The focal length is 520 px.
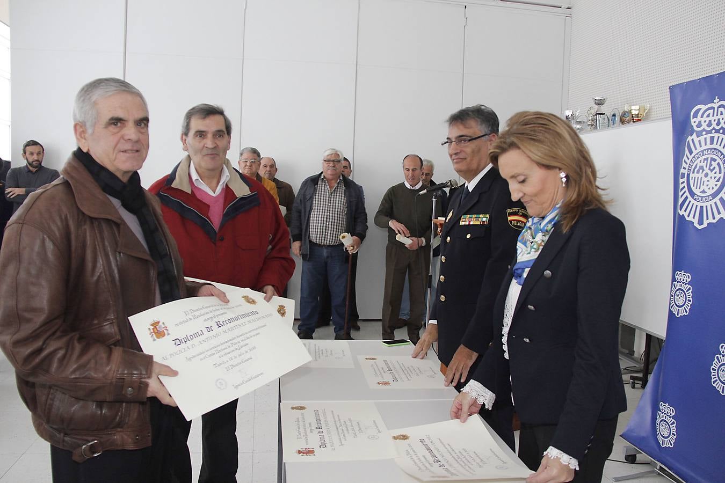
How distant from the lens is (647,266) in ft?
9.24

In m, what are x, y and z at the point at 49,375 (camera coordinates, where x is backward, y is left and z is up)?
(-1.12, 0.68, -0.29)

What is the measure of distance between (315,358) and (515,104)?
5167 millimetres

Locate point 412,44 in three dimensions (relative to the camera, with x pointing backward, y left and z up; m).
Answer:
(-6.01, -0.58, 2.30)

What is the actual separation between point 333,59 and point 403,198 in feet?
6.05

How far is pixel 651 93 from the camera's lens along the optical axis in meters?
4.85

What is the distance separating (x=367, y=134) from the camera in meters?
5.98

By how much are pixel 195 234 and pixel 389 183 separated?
423 centimetres

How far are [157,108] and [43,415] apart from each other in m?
4.99

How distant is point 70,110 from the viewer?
18.3 feet

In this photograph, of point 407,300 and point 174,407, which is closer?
point 174,407

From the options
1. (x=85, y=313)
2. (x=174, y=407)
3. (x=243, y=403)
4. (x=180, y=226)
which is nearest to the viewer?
(x=85, y=313)

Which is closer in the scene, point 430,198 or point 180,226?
point 180,226

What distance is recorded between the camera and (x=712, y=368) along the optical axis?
223cm

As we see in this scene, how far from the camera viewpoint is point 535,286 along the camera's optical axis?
1299 mm

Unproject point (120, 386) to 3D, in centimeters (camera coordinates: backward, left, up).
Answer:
(-115, 54, -32)

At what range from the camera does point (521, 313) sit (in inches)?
52.9

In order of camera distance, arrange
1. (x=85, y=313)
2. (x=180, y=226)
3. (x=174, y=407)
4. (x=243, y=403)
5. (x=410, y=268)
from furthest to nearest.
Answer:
(x=410, y=268) > (x=243, y=403) > (x=180, y=226) > (x=174, y=407) > (x=85, y=313)

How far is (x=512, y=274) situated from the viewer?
1.48 metres

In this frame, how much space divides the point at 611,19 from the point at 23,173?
6.45 metres

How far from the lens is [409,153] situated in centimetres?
607

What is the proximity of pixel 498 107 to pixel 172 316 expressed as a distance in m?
5.65
